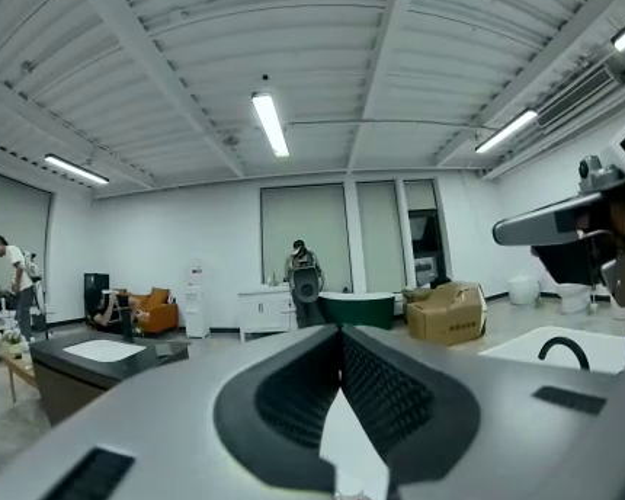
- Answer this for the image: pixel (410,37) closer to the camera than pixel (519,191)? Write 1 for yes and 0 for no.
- 1
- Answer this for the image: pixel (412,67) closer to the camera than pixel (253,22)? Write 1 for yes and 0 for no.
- 0
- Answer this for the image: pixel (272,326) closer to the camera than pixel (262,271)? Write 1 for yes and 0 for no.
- 1
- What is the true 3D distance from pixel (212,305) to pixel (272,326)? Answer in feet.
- roughly 4.1 feet
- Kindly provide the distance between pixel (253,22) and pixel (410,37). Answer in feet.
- roughly 4.2 feet
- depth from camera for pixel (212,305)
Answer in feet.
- roughly 12.0 feet
